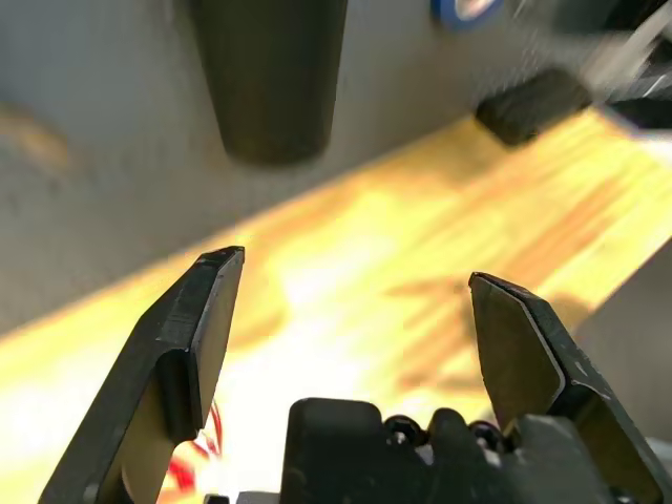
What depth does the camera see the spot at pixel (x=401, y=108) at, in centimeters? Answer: 45.8
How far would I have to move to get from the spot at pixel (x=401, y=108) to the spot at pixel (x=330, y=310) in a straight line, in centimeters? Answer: 23.9
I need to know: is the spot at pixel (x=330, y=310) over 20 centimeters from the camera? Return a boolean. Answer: true
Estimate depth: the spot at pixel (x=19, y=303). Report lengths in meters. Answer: 0.307
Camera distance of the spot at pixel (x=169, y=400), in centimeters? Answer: 8.0
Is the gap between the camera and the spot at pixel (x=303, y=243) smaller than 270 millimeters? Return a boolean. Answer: false
